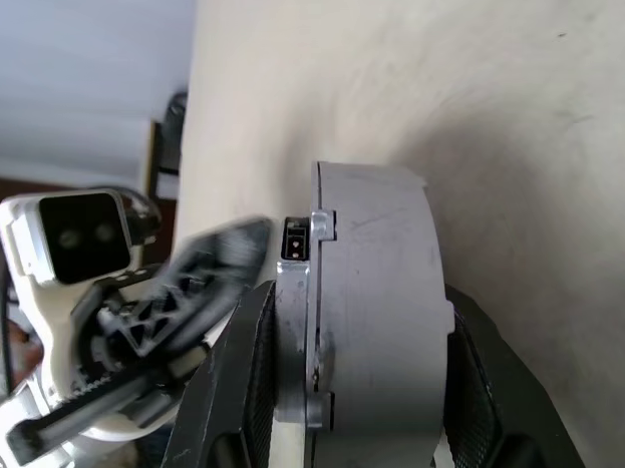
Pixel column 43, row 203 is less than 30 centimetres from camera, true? Yes.
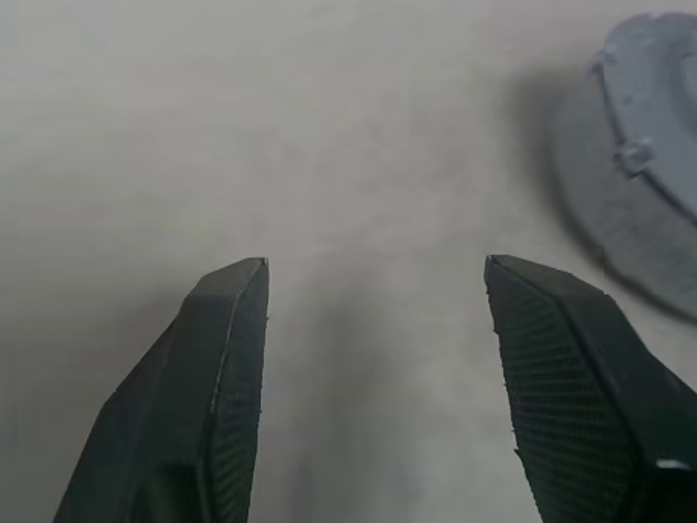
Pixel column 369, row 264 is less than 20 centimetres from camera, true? Yes.
